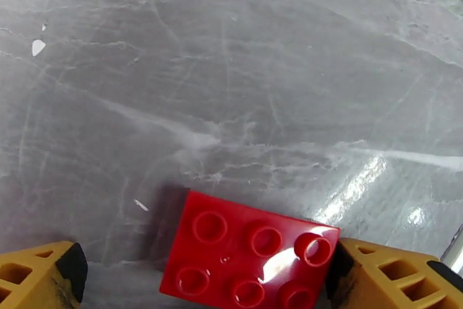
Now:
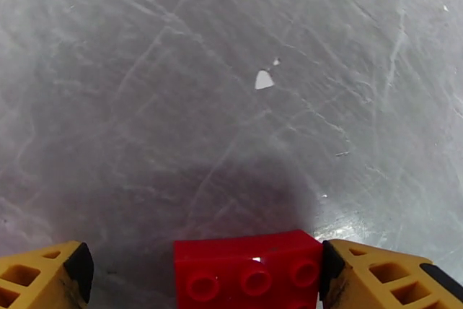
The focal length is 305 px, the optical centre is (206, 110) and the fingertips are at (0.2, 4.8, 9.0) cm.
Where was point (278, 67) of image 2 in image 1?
[45, 30]
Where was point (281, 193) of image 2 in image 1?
[84, 127]
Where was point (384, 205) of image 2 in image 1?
[221, 87]
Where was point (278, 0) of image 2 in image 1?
out of view
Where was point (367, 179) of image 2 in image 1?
[178, 71]
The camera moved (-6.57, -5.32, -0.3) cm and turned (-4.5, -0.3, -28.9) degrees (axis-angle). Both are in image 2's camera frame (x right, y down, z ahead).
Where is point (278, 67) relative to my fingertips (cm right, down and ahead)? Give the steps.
In image 1: (45, 30)
Lens distortion: too large to triangulate
Depth by eye: about 10.8 cm
Right of the camera = (x - centre x) * depth / focal length = (278 - 206) * 10.8 / 305 = 2.5 cm
Down from the camera = (y - centre y) * depth / focal length = (67 - 110) * 10.8 / 305 = -1.5 cm
From the fingertips = (right, down, depth) - fingertips = (2.5, -1.5, 10.8) - (0.2, 4.8, 9.0) = (2.3, -6.3, 1.8) cm
Between the fingers? no
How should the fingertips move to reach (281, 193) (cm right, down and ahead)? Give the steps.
In image 1: (84, 127)
Lens distortion: small
Without the rotation = (84, 127) rotated by (4.5, 0.3, 28.9) degrees = (98, 43)
Disparity in x = 98 - 281 = -183 px
Pixels from centre = 98 - 206 = -108 px
Depth = (focal length * move right - pixels from centre * move ahead) / disparity = (305 * (-6.57) - (-108) * (-0.3)) / (-183) = (-2003.85 - 32.4) / (-183) = -2036.25 / (-183) = 11.1 cm
Right of the camera: about 2.9 cm
Down from the camera: about 3.2 cm
From the fingertips = (right, down, depth) - fingertips = (2.9, 3.2, 11.1) - (0.2, 4.8, 9.0) = (2.7, -1.6, 2.1) cm
Between the fingers? no
